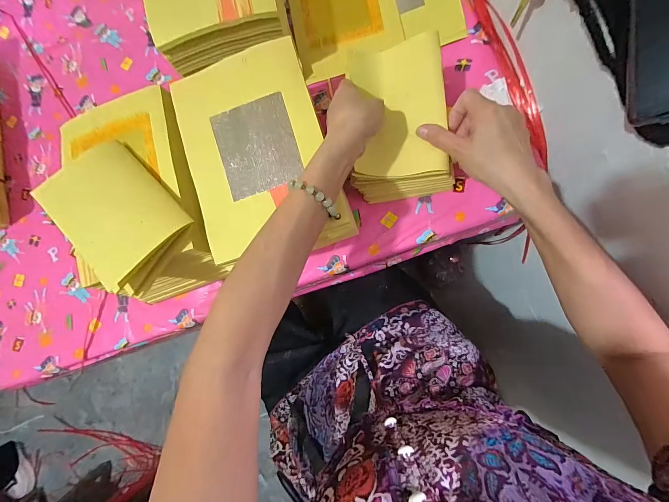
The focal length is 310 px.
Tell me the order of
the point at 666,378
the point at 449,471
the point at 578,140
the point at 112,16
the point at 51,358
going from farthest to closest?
1. the point at 112,16
2. the point at 51,358
3. the point at 578,140
4. the point at 666,378
5. the point at 449,471

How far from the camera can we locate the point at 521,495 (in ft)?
0.634

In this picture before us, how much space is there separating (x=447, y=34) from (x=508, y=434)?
505mm

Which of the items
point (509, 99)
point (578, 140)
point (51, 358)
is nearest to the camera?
point (578, 140)

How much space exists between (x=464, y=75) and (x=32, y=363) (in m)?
0.801

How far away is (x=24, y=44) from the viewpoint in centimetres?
56.1

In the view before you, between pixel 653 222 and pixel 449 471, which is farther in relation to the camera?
pixel 653 222

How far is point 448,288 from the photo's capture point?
1.030m

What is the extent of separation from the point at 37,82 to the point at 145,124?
37.4 cm

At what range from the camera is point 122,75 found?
530 mm

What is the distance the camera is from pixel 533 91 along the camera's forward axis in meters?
0.404

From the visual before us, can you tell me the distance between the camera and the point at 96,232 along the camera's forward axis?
0.324 meters

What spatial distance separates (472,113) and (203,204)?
0.316m

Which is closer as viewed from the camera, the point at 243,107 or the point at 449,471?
the point at 449,471

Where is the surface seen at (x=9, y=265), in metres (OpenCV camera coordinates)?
(-0.550, 0.025, 0.519)

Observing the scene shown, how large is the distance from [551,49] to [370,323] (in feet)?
1.504

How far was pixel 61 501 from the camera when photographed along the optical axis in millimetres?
1219

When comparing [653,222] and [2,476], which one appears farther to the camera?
[2,476]

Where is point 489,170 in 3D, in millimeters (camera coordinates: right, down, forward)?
(156, -81, 311)

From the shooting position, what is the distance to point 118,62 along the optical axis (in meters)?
0.538

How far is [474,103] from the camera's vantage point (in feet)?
1.080

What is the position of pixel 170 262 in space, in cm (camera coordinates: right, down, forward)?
(-19.2, 1.3, 35.9)

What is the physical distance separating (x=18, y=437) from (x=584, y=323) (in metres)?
2.112
